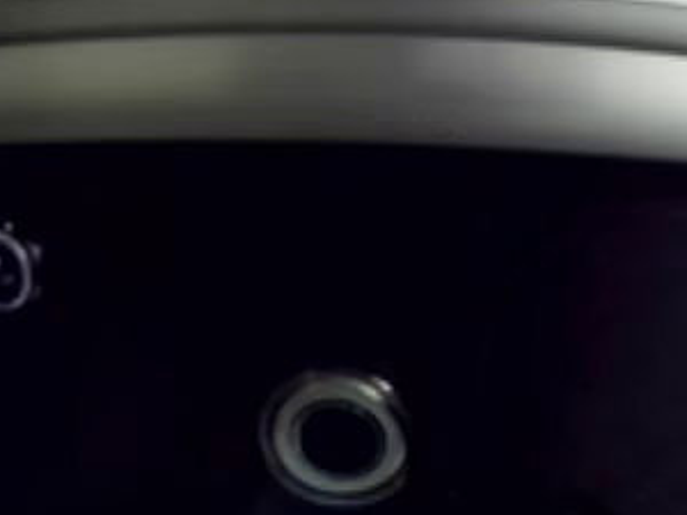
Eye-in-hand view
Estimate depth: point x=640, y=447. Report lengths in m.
Around 0.174 m

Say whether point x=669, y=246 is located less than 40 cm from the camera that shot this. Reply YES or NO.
YES

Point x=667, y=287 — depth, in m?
Around 0.158 m

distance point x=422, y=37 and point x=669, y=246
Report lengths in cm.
Around 6.0 cm

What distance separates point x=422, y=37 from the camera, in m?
Around 0.154 m

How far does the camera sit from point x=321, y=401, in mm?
Around 172 mm

